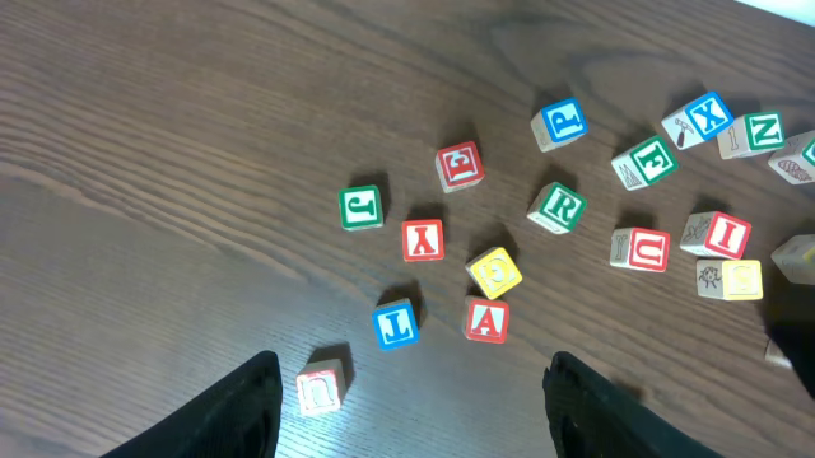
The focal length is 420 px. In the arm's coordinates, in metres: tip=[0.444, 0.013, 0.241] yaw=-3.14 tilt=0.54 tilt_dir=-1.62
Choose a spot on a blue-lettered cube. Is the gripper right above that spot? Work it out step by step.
Blue-lettered cube: pixel (395, 317)
Spot straight below the gripper: (399, 293)
Error right in the image ~ -0.003 m
Error up in the image ~ -0.015 m
Image right, in the arm's axes = (cos(yaw), sin(yaw)) = (cos(-3.14), sin(-3.14)) = (-1.000, -0.002)
Image up, in the arm's axes = (-sin(yaw), cos(yaw)) = (0.002, -1.000)
Move = error right * image right + error up * image up = -0.003 * (-1.000, -0.002) + (-0.015) * (0.002, -1.000) = (0.003, 0.015) m
Goal = tip + move = (0.444, 0.013) + (0.003, 0.015) = (0.447, 0.028) m
Length of the move = sqrt(0.003**2 + 0.015**2) = 0.015 m
Lined up (within 0.02 m)? 0.015 < 0.02, so yes
